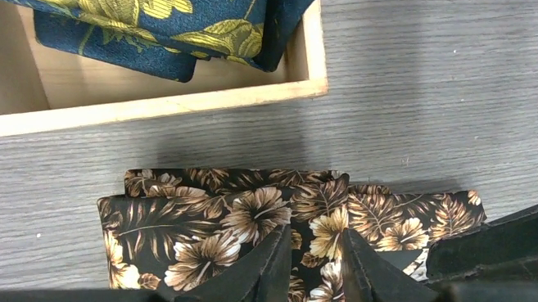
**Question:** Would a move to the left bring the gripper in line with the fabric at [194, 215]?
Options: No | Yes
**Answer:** Yes

